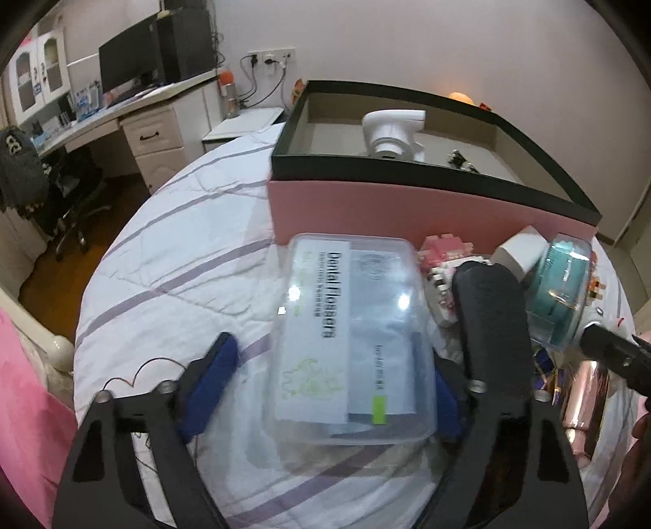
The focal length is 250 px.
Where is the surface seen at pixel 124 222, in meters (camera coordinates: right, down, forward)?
(-1.248, -0.291, 1.232)

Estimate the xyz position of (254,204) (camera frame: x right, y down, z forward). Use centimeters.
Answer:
(-4.8, -4.7, 17.5)

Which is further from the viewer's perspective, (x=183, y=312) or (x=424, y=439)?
(x=183, y=312)

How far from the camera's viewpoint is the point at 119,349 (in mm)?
101

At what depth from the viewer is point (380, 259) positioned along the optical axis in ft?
0.342

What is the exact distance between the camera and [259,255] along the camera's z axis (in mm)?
145

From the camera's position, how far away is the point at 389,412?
2.76 inches

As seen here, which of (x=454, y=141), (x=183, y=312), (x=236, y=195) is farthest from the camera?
(x=454, y=141)

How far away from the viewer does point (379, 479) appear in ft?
0.238

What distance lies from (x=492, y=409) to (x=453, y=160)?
23.7 cm

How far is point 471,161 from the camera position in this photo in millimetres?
238

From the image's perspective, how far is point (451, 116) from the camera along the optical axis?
0.870 feet

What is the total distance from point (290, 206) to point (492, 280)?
0.361ft

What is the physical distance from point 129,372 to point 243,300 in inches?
3.03

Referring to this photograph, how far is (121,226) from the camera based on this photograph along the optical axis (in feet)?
3.978

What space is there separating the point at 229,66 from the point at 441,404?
1.492 metres

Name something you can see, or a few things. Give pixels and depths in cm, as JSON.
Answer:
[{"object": "striped bed", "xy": [171, 260], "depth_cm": 14.0}, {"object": "dental flosser box", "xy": [350, 337], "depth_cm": 8.4}]

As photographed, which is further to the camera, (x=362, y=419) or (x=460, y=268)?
(x=460, y=268)
